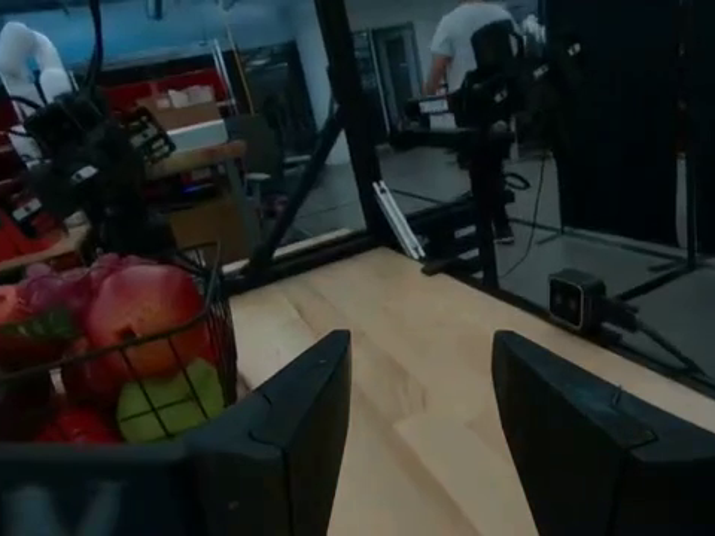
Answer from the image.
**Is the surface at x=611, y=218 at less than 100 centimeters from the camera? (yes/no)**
No

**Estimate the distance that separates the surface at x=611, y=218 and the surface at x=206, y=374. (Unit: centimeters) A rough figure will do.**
272 centimeters

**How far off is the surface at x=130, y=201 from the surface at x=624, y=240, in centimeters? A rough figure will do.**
256 centimeters

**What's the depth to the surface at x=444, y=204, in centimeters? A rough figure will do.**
89 centimeters

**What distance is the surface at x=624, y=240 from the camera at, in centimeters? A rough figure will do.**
252 centimeters

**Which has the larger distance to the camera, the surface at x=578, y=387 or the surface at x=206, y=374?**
The surface at x=206, y=374

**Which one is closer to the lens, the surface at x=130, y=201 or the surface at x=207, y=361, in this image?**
The surface at x=207, y=361

